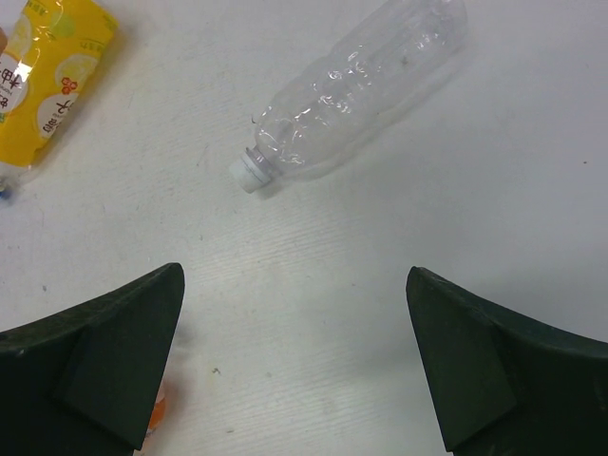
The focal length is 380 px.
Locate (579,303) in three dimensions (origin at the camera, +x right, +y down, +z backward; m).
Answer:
(0.206, 0.057, -0.274)

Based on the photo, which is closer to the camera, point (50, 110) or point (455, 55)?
point (455, 55)

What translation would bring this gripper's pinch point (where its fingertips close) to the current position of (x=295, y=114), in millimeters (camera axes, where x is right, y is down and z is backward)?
(-2, -103, -131)

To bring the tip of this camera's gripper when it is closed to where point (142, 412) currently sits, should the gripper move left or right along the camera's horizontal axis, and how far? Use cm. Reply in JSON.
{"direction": "left", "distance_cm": 4.5}

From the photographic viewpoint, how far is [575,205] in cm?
28.3

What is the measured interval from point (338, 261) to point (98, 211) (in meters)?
0.232

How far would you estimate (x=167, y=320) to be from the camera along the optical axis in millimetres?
131

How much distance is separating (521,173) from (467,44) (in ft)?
0.392

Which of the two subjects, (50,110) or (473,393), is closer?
(473,393)

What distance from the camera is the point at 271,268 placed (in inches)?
12.49

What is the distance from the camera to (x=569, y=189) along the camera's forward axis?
11.24 inches

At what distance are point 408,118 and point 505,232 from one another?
0.395 ft

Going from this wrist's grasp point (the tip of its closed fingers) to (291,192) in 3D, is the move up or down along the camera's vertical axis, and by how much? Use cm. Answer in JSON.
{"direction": "up", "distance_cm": 4.8}

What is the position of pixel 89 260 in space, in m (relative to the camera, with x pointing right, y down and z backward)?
(-0.199, 0.032, -0.347)

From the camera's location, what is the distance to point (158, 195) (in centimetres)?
34.5

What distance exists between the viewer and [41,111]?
337mm

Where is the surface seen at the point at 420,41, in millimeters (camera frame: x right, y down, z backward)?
(102, -160, -319)

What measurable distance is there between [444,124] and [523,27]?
0.106 metres

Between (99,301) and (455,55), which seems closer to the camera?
(99,301)

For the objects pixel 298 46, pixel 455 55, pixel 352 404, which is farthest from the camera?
pixel 298 46

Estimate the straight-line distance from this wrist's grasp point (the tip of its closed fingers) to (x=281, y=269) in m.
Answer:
0.168

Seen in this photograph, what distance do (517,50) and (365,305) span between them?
24.5 centimetres

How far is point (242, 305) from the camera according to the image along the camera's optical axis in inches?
12.48

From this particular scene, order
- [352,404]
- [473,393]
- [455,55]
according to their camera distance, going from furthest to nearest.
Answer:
1. [455,55]
2. [352,404]
3. [473,393]

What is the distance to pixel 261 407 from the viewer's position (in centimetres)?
30.3

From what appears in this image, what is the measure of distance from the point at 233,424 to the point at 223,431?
0.034 feet

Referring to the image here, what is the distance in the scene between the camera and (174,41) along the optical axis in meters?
0.364
